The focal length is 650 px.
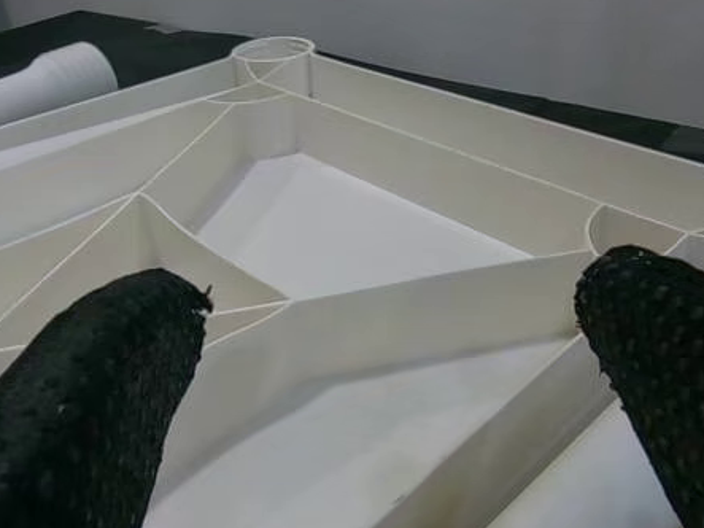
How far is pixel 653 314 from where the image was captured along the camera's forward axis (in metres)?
0.081

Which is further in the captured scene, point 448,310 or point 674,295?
point 448,310

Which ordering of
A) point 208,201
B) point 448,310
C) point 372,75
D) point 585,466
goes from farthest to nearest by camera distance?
point 372,75, point 208,201, point 448,310, point 585,466

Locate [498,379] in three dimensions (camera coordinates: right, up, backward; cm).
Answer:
(4.6, -3.6, -20.7)

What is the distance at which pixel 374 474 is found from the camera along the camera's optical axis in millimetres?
177

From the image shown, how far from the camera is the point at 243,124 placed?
1.131 ft

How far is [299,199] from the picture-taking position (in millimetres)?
304

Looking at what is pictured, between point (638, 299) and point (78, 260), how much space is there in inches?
8.11

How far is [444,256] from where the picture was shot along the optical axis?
0.849ft

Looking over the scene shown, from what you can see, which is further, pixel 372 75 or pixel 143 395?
pixel 372 75

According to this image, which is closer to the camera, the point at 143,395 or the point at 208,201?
the point at 143,395

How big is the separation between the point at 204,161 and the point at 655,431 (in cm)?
26.4

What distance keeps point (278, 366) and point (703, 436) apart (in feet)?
0.449

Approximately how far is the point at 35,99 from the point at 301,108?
155 millimetres

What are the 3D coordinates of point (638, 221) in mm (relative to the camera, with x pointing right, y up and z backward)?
(102, 15, -230)

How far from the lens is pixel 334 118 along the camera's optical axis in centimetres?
33.0

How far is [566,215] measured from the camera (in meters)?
0.252

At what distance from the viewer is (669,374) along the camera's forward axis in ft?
0.263

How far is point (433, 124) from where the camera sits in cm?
32.4

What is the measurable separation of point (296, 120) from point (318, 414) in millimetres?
200

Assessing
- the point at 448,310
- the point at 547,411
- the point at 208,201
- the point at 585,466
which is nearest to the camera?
the point at 585,466

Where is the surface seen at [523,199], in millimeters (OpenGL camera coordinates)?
(70, 27, -264)
